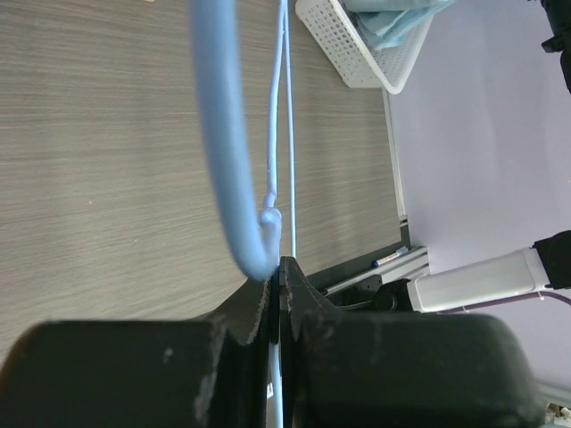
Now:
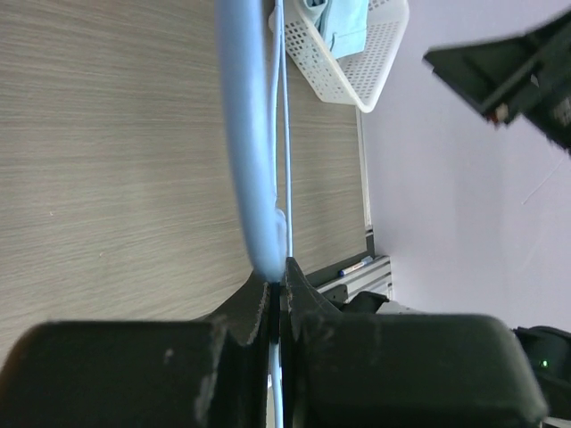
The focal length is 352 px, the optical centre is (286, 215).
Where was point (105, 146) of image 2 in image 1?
[137, 139]
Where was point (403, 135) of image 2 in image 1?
[435, 121]
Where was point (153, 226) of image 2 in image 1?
[184, 215]
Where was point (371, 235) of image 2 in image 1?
[406, 226]
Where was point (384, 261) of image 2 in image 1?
[421, 252]
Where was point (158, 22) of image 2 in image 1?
[182, 21]
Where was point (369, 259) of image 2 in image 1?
[405, 249]
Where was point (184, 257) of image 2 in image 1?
[214, 244]
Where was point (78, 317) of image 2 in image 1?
[117, 300]
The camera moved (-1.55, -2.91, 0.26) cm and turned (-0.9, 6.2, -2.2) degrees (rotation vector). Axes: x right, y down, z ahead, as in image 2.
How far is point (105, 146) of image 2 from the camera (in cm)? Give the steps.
Same point in image 1: (137, 139)
Lens distortion: small
Without the rotation = (137, 139) rotated by (0.9, -6.2, 2.2) degrees = (92, 122)
Shift in y = 122 - 146 = -24 px
Pixels from centre = 122 - 215 = -93 px
Depth = (focal length * move down - pixels from centre * move ahead) / shift = (352 * (-2.91) - (-93) * 0.26) / (-24) = (-1024.32 - (-24.18)) / (-24) = -1000.14 / (-24) = 41.7 cm
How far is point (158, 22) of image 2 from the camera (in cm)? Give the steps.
Same point in image 1: (182, 21)
Lens distortion: small
Without the rotation = (182, 21) rotated by (0.9, -6.2, 2.2) degrees = (146, 1)
Shift in y = 1 - 22 = -21 px
Pixels from centre = 1 - 215 = -214 px
Depth = (focal length * move down - pixels from centre * move ahead) / shift = (352 * (-2.91) - (-214) * 0.26) / (-21) = (-1024.32 - (-55.64)) / (-21) = -968.68 / (-21) = 46.1 cm
